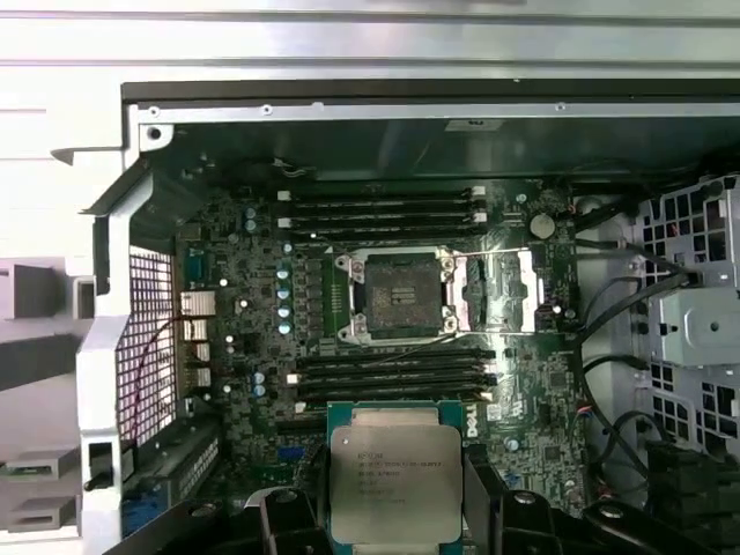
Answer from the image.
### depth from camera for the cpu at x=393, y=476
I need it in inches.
6

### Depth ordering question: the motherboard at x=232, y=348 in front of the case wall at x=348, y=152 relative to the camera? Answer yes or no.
No.

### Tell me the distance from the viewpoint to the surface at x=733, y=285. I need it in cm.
30

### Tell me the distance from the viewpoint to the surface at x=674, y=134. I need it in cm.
27

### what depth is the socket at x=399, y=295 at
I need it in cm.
36

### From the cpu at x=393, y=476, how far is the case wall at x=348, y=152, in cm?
20

